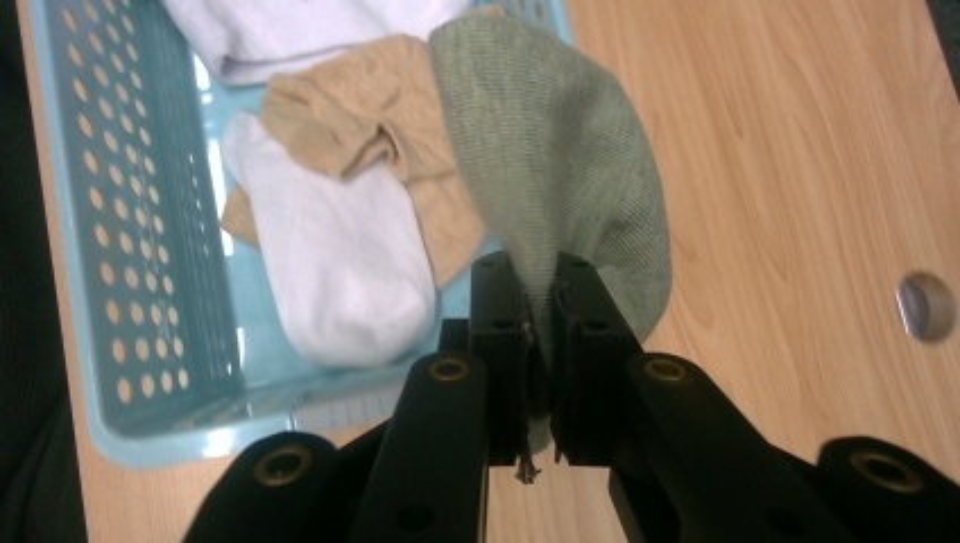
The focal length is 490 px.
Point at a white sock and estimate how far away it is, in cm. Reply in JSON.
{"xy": [338, 231], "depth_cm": 24.8}
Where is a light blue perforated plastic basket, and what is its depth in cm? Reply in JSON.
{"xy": [198, 378], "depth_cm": 23.9}
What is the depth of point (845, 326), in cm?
32.5
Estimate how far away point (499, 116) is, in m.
0.09
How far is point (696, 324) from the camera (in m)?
0.30
